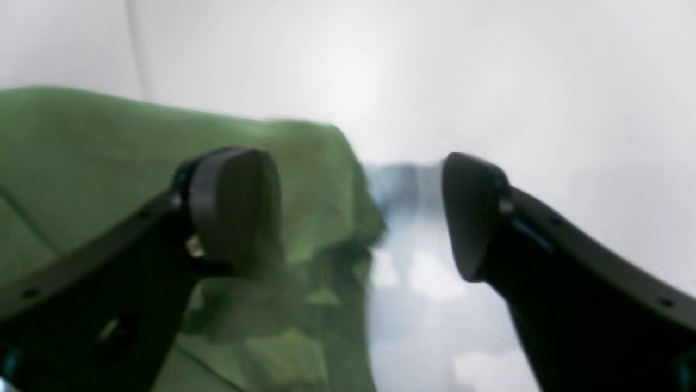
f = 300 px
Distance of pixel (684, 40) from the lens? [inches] 4.6
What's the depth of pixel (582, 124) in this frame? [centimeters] 12.6
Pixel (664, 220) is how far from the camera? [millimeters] 132
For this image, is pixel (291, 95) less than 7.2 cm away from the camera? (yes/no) no
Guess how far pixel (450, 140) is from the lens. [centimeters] 13.1
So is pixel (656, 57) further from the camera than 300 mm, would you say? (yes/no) no
